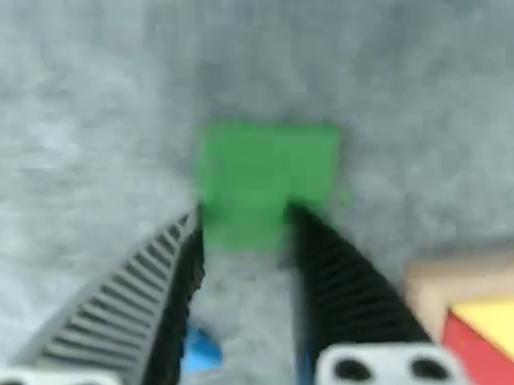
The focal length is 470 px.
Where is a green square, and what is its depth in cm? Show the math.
Location: (257, 168)
Endpoints: (200, 185), (332, 188)
Apparent size = √((332 − 200)² + (188 − 185)²) = 132 px
Physical size ≈ 3.5 cm
Distance = focal length × physical size / apparent size = 470 × 3.5 / 132 = 12.5 cm
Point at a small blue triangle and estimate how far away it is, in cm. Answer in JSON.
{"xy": [204, 356], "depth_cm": 15.2}
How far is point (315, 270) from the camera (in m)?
0.10
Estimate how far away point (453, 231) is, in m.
0.14
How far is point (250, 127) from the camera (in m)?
0.12
